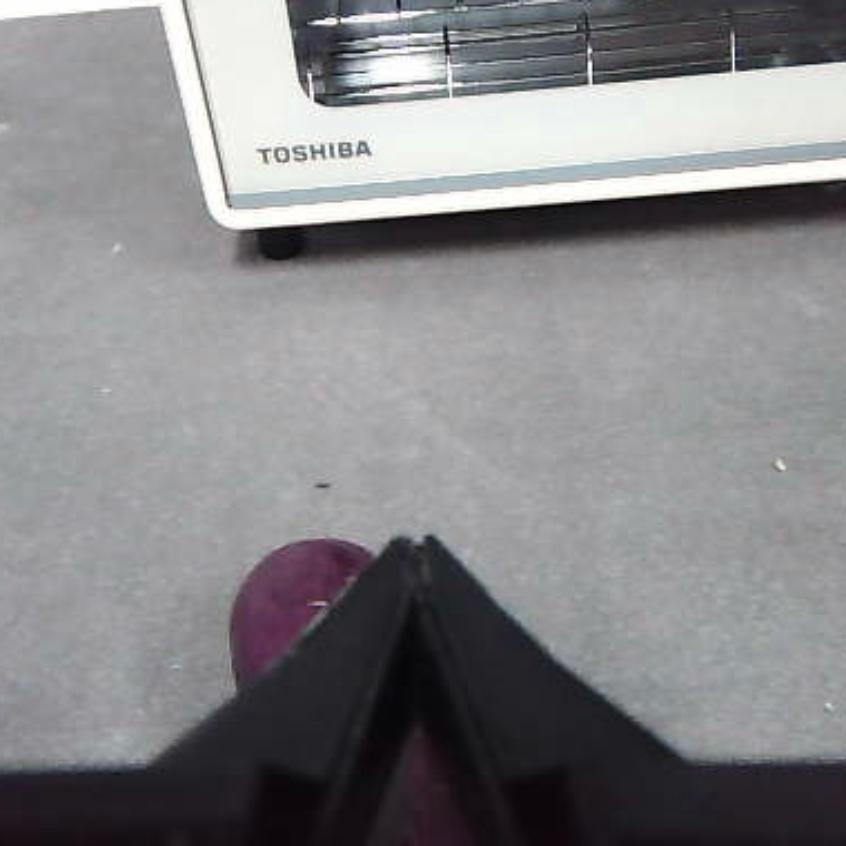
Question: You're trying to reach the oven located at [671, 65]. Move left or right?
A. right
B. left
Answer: A

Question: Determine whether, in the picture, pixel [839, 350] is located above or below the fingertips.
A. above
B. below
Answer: A

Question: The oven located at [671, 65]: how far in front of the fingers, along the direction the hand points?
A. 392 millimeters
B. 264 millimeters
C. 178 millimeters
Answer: B

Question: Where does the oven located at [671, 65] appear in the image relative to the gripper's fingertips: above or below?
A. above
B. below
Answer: A

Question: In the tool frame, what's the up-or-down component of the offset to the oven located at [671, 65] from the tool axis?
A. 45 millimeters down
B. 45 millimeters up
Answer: B

